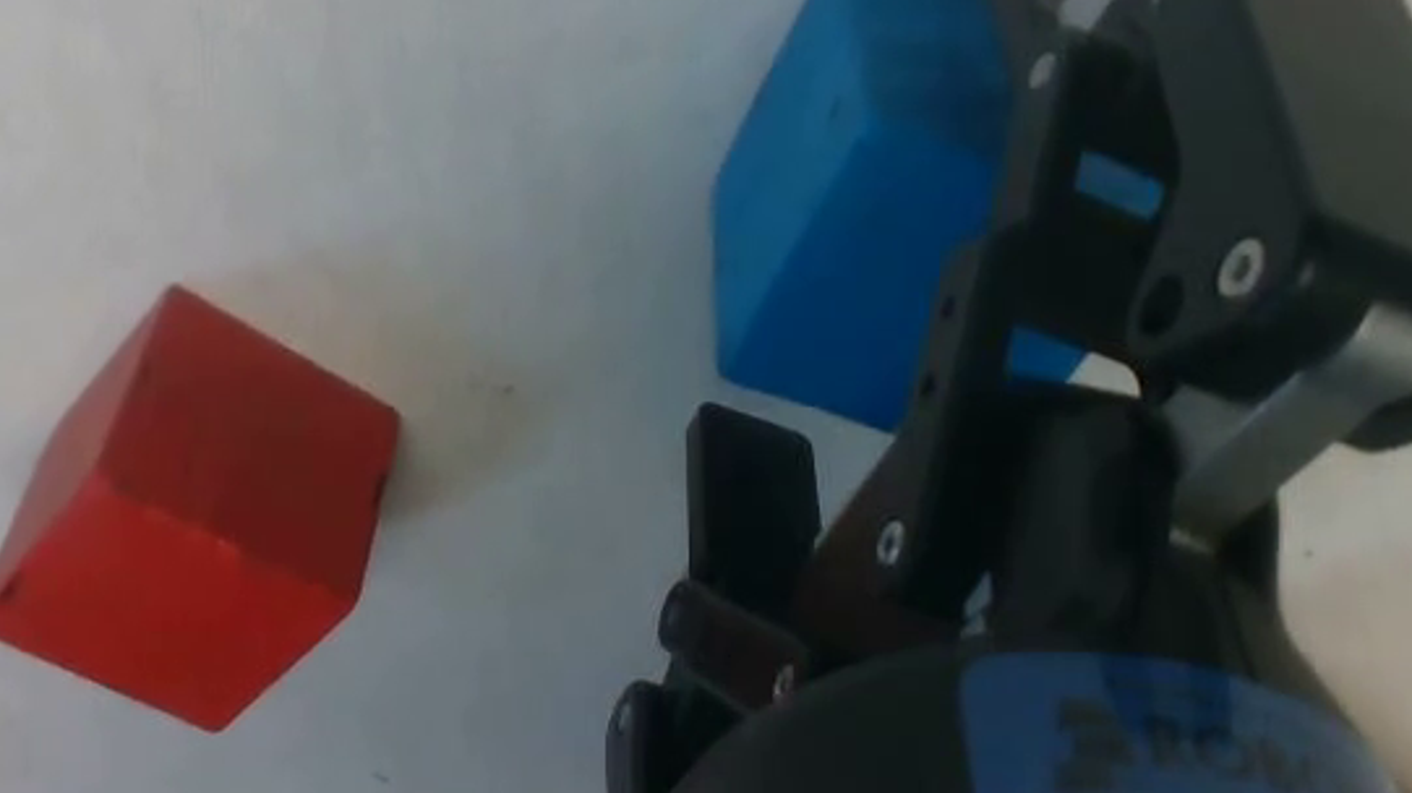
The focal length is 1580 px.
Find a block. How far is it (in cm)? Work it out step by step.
Pixel: (186, 546)
Edge pixels: (112, 686), (293, 354)
Span in the image = sqrt((293 - 112)^2 + (686 - 354)^2) = 378 px
Real span: about 6.7 cm
Depth = focal length * real span / span in the image = 1580 * 6.7 / 378 = 28.0 cm
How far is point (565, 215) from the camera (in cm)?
27.3
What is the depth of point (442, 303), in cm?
28.8
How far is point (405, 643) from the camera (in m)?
0.357
